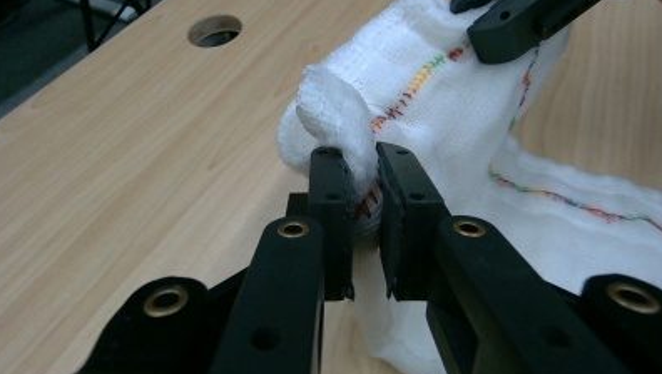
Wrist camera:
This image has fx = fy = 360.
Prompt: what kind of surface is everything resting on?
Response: a light wood tabletop

Prompt: If I'm looking through this camera, how far away is the pale wooden table @ (x=122, y=174) (cm)? Roughly is fine.
Response: 24 cm

Prompt: What's the difference between how far the surface at (x=44, y=338) is and how far the surface at (x=524, y=59) is from the camera (cm)? Roughly is fine.
Response: 6 cm

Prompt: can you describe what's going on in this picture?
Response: a black robot gripper is pinching part of a white cloth with colorful stitching. another black gripper tip is touching the cloth near the top right. the cloth is on a light wood table with a round hole in it.

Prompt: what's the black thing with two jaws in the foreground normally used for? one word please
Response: gripping

Prompt: So how much further back is the surface at (x=86, y=314) than the surface at (x=366, y=99), then (cm)? Roughly is fine.
Response: 8 cm

Prompt: In this image, which is closer: the surface at (x=465, y=177) or the surface at (x=629, y=134)?
Response: the surface at (x=465, y=177)

